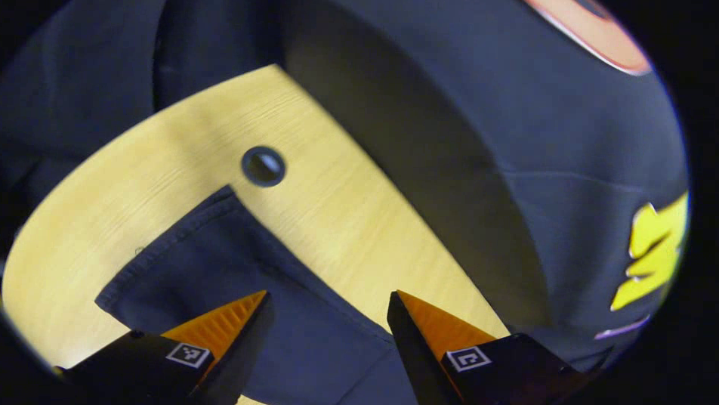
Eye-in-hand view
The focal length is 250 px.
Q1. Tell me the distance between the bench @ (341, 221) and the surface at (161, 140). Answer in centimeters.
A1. 25.2 cm

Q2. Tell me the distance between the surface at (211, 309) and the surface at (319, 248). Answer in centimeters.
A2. 14.6 cm

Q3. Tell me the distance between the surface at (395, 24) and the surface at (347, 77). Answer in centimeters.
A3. 10.3 cm

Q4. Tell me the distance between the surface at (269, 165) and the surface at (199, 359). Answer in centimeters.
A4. 24.9 cm

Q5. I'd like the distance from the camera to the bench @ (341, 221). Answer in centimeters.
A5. 30.9 cm

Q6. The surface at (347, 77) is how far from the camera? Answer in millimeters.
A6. 255 mm

